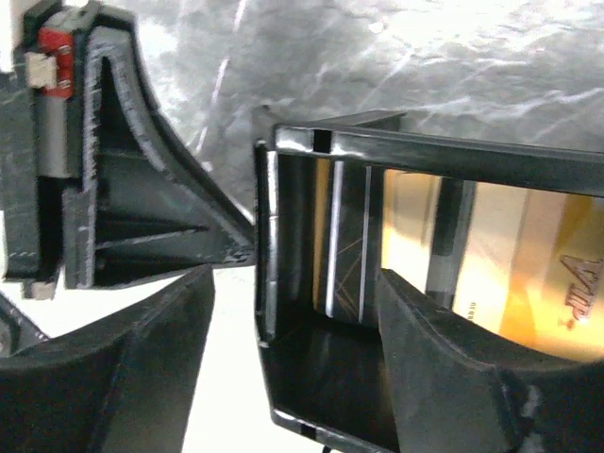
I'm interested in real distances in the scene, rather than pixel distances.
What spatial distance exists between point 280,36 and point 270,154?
78mm

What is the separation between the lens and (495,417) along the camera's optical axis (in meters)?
0.06

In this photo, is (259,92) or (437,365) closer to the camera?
(437,365)

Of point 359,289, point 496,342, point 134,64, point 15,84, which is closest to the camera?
point 496,342

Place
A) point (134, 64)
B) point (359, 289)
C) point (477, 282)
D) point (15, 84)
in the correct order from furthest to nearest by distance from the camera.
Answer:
point (359, 289)
point (477, 282)
point (134, 64)
point (15, 84)

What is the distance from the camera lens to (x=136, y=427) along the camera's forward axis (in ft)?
0.28

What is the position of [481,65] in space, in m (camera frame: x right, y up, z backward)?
(0.073, 0.065, -0.163)

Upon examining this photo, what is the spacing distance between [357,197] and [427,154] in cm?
9.3

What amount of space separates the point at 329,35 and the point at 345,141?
97 millimetres

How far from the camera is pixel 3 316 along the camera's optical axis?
0.41m

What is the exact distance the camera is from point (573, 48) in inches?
5.82

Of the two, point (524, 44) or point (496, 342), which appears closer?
point (496, 342)

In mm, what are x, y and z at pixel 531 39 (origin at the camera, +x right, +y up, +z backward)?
(88, 71, -153)

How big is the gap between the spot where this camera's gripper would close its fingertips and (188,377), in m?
0.05

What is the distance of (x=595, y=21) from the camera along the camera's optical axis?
0.14m

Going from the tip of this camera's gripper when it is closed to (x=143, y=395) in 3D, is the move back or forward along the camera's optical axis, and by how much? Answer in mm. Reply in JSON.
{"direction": "back", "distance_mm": 60}

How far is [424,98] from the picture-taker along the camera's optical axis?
177mm

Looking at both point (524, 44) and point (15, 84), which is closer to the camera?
point (15, 84)

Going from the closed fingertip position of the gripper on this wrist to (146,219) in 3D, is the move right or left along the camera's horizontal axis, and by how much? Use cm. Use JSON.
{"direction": "left", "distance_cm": 6.3}

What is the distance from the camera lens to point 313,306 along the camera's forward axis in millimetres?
214

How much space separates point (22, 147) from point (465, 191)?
165 millimetres

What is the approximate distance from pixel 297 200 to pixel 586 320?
132 mm

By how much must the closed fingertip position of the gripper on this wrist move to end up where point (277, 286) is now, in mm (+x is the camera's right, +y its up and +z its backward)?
(-7, -8, -31)

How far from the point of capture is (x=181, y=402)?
0.376ft

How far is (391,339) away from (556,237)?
93mm

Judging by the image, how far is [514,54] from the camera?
15.7 centimetres

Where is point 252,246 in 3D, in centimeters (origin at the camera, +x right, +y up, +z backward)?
(-2.4, -1.0, -20.2)
